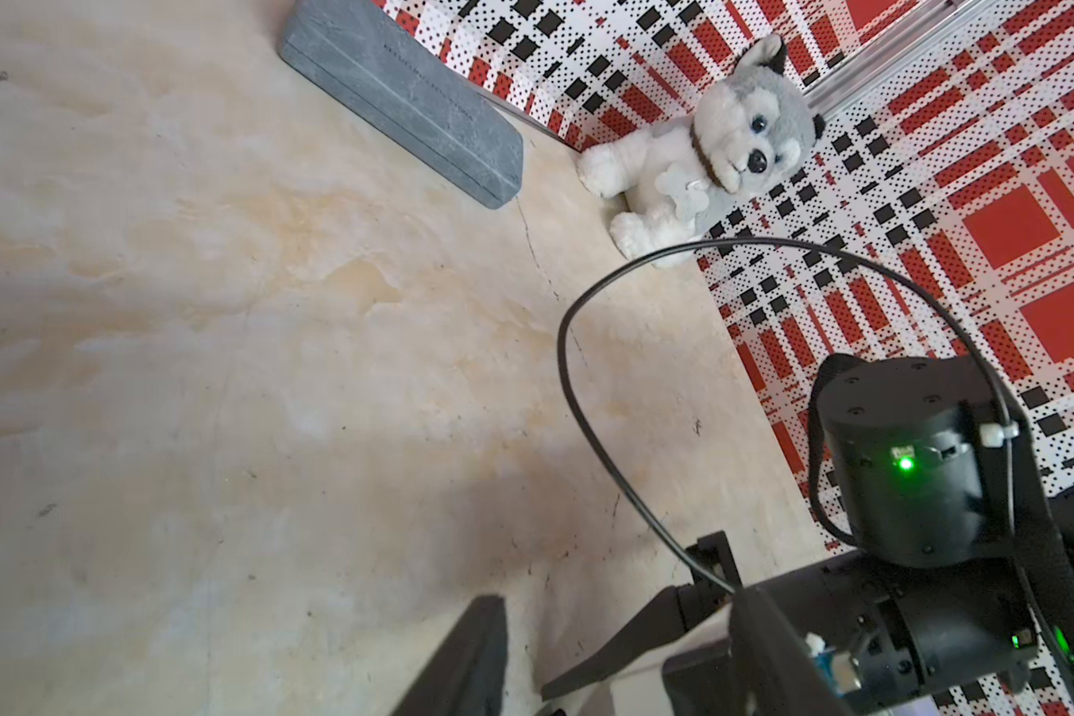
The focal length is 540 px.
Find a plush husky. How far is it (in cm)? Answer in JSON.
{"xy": [689, 167], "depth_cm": 52.2}
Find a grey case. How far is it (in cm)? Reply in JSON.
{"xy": [345, 44], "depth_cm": 31.0}
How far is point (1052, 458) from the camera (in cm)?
59.0
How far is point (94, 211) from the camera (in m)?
0.201
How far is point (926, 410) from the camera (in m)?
0.205
